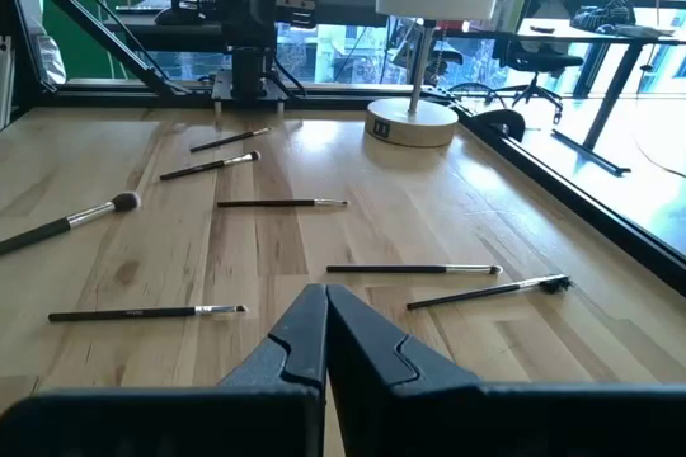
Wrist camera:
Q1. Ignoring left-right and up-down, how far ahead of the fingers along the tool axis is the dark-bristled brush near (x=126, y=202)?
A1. 30.6 cm

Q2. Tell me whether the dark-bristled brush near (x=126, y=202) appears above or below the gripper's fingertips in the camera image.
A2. above

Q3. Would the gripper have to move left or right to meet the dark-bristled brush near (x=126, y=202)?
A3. left

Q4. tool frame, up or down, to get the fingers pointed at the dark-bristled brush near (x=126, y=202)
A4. down

